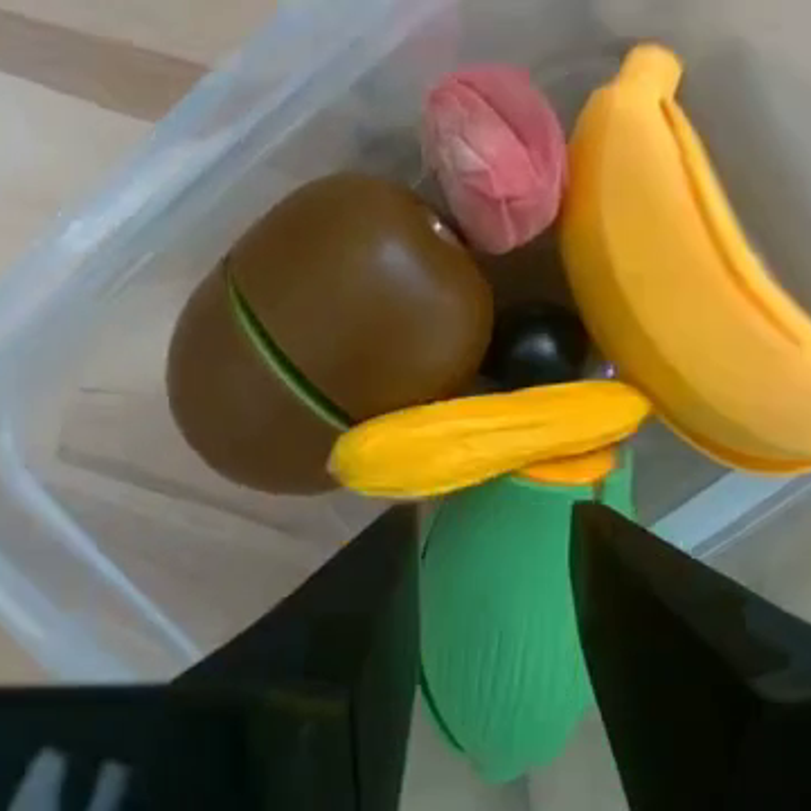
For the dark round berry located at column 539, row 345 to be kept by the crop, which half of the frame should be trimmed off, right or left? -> left
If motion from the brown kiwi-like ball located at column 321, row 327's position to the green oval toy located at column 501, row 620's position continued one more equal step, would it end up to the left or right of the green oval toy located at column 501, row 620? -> right
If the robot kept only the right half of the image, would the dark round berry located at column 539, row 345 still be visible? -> yes
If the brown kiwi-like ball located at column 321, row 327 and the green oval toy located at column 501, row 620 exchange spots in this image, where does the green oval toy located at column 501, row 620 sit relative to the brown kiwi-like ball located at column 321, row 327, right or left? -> left
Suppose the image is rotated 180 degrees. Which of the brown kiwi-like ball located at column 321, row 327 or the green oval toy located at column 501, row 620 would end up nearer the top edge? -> the green oval toy
